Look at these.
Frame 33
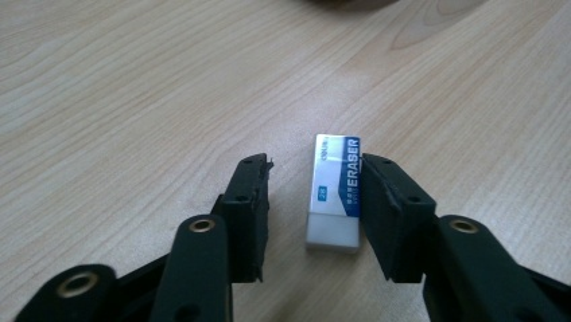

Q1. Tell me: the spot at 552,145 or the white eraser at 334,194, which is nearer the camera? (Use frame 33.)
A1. The white eraser at 334,194

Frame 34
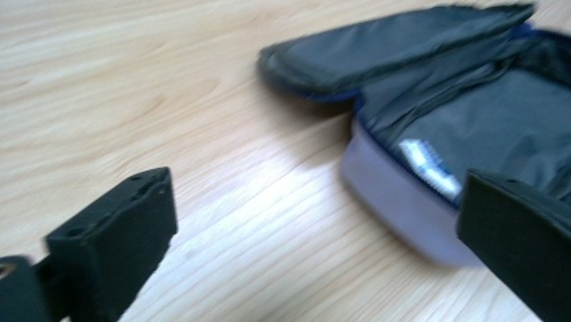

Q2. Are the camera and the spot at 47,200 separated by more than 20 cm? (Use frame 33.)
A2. Nope

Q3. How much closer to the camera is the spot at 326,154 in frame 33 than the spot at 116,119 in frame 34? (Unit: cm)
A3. 9.6 cm

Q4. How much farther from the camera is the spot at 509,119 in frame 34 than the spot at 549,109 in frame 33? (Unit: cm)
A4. 7.7 cm

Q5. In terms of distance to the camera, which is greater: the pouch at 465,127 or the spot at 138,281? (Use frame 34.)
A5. The pouch at 465,127

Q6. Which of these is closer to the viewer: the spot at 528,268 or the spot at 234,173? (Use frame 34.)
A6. The spot at 528,268

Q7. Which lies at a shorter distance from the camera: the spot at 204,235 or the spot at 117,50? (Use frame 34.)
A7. The spot at 204,235

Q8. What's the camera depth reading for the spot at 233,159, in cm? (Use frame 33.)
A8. 12.2 cm

